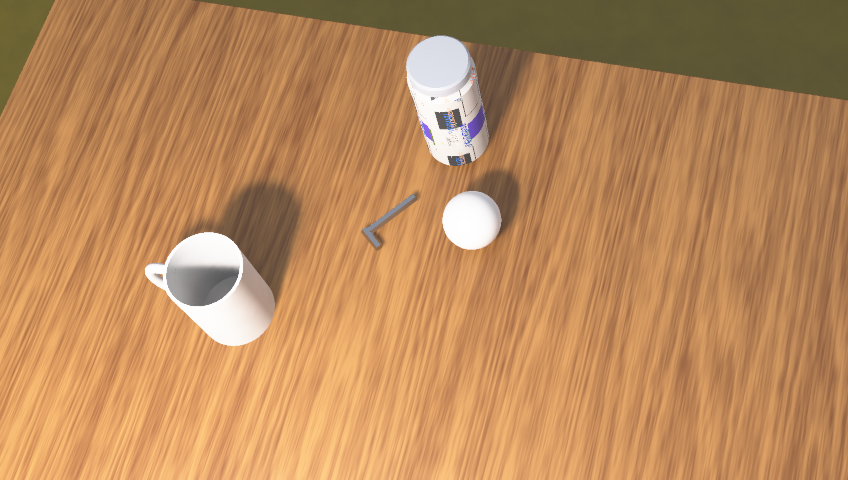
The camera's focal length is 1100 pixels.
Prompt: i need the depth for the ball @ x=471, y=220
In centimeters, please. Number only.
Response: 103.3

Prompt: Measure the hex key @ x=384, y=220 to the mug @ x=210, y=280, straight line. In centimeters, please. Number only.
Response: 18.3

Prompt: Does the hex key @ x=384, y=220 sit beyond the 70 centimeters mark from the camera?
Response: yes

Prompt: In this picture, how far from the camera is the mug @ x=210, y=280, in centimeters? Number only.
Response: 108.9

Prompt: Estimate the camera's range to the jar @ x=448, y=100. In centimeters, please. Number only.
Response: 99.9

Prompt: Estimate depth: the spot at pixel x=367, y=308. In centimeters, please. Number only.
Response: 107.2

